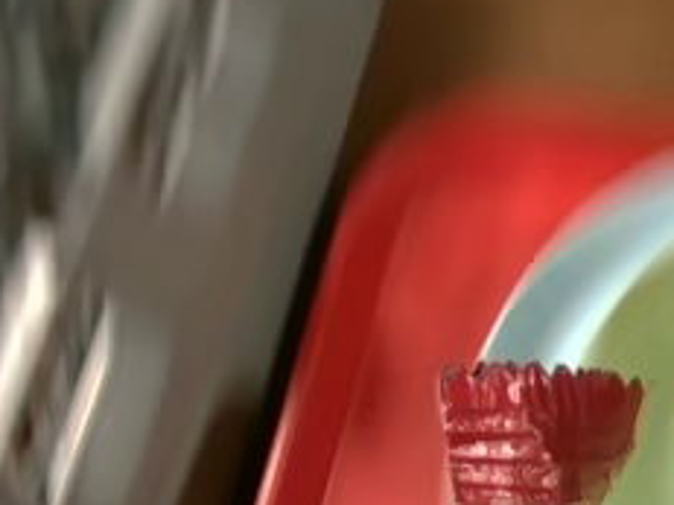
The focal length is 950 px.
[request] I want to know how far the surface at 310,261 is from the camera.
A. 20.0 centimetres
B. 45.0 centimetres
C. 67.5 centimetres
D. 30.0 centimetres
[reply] D
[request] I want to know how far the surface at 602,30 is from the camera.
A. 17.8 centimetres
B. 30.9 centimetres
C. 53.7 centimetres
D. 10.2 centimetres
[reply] B
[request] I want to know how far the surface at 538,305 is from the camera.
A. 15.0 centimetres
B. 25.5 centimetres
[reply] B
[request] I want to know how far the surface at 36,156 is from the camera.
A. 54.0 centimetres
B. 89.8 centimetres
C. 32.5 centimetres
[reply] C
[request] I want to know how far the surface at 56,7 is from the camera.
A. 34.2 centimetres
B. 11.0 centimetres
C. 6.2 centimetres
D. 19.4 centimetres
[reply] A
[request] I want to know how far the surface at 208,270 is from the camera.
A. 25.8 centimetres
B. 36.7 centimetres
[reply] A
